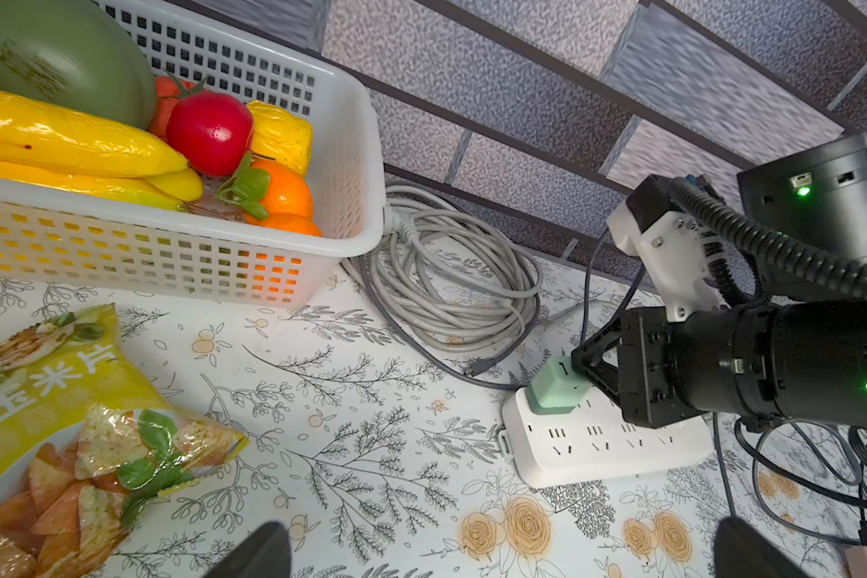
Operator: How far is the fingertip position from the green mango at x=44, y=48 in centimeters? Answer in a sentence.
Robot: Right now, the green mango at x=44, y=48 is 38.2 centimeters from the gripper tips.
Operator: What is the projected distance from the fingertips to the snack bag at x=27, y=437 along the approach direction in centimeters? Answer in a sentence.
Robot: For the fingertips to be even with the snack bag, the arm must advance 8.8 centimeters.
Operator: how far to strafe and how far to raise or lower to aim at the white basket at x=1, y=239
In centimeters, please. Answer in a sentence.
Robot: Lining the jaws up with the white basket requires a translation of 27.9 centimeters left and 0.2 centimeters up.
Operator: Please say if the snack bag is on the left or right of the tool. Answer in a sentence.
Robot: To reach the snack bag, the hand has to go left.
